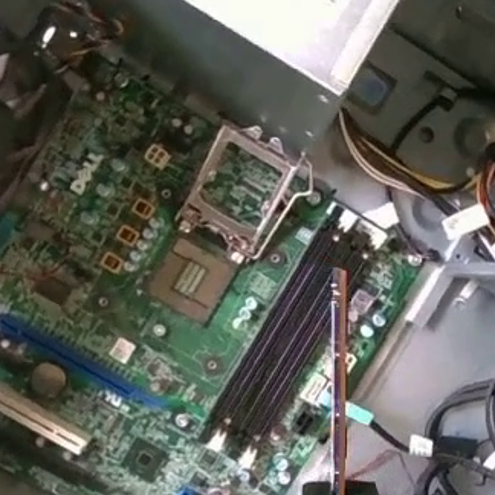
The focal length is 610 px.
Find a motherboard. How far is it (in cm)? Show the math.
Pixel: (129, 359)
Edges: (52, 494), (264, 142)
Apparent size = √((264 - 52)² + (494 - 142)²) = 411 px
Physical size ≈ 24.6 cm
Distance = focal length × physical size / apparent size = 610 × 24.6 / 411 = 36.5 cm
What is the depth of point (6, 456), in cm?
36.4
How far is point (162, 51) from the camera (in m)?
0.300
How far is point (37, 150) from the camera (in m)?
0.304
